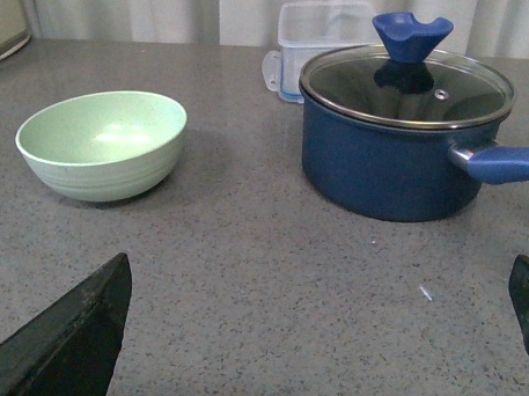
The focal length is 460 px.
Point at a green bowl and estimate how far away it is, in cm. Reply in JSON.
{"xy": [104, 146], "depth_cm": 43.5}
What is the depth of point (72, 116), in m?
0.42
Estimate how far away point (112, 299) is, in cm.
8.9
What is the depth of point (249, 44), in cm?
75.6
